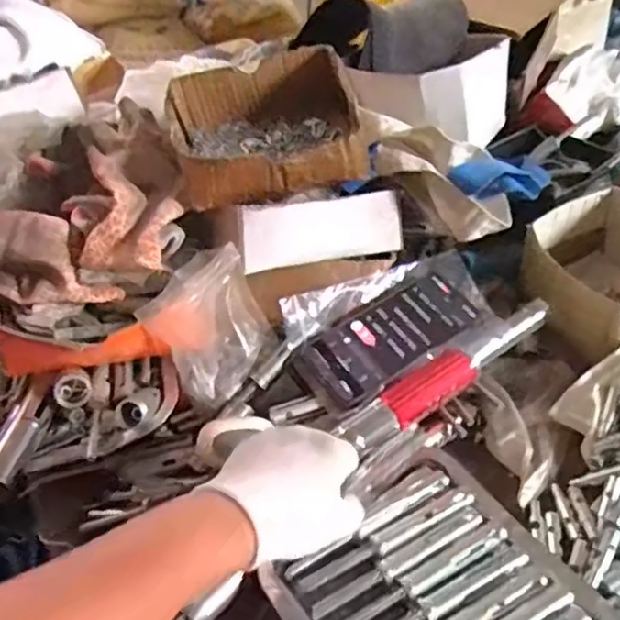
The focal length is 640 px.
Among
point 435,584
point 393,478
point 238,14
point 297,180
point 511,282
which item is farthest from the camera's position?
point 238,14

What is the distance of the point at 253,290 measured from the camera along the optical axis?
0.61 meters

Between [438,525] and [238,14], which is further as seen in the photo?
[238,14]

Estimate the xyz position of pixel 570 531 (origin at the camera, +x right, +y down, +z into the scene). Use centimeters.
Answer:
(20.4, 17.4, 48.4)

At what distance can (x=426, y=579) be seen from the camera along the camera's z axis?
44.9 centimetres

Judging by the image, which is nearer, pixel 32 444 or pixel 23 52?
pixel 32 444

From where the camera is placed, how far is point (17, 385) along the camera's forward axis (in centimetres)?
61.2

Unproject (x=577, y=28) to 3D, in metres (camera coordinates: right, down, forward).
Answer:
(0.373, -0.392, 0.879)

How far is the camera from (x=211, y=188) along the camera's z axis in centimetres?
58.1

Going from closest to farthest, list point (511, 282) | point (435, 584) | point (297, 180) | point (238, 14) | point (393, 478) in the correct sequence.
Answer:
point (435, 584) < point (393, 478) < point (297, 180) < point (511, 282) < point (238, 14)

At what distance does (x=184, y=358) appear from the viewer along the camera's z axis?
0.58m

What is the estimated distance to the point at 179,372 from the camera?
0.58 m

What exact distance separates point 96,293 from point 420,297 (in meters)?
0.30

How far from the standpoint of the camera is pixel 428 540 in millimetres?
468

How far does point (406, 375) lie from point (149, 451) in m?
0.24

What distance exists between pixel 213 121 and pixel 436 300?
0.30m

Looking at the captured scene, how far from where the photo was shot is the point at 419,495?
1.635ft

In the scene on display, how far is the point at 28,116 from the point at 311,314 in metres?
0.36

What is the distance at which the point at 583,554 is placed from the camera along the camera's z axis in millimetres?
468

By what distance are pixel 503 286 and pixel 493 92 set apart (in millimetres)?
223

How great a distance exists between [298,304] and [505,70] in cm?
37.5

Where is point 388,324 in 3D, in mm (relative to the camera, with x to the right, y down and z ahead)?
(74, 14, 596)

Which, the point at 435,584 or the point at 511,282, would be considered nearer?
the point at 435,584
